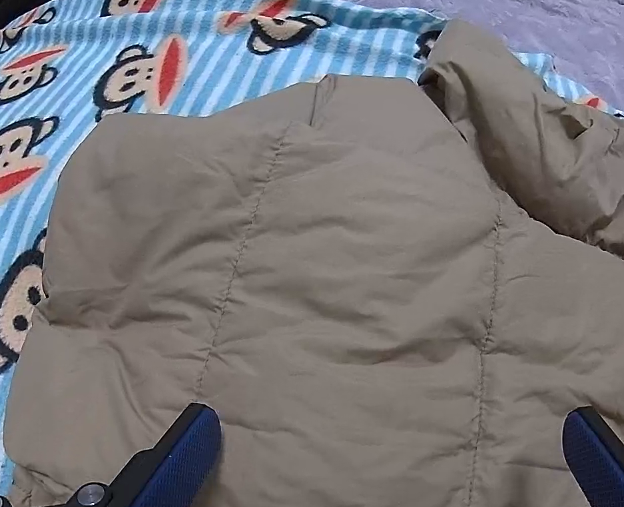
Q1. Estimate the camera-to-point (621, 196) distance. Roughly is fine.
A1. It's 19 centimeters away.

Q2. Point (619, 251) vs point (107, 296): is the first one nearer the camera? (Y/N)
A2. N

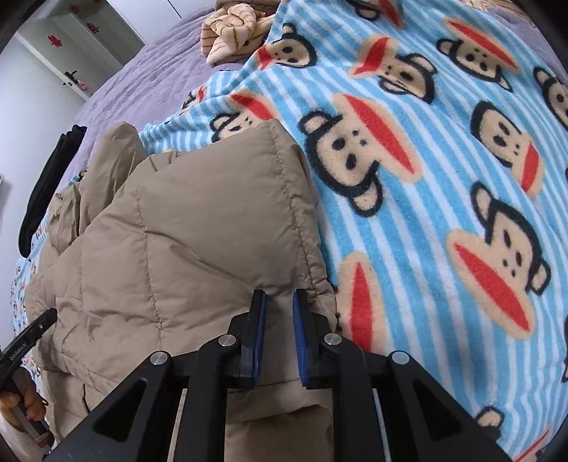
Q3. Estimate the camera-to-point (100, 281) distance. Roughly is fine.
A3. It's 11 centimeters away.

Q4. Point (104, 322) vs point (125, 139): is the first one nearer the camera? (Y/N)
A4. Y

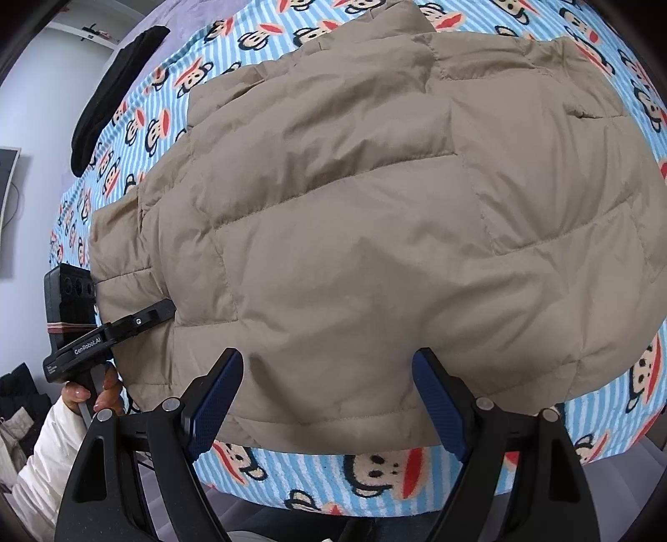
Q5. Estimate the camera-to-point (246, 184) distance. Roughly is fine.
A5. It's 13 centimeters away.

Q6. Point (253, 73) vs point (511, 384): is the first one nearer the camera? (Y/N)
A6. N

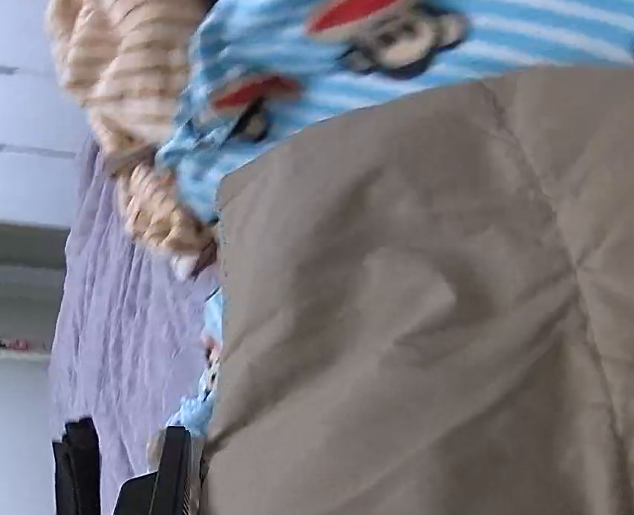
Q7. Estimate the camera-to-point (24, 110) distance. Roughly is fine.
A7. It's 163 centimeters away.

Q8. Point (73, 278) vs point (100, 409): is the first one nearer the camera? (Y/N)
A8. N

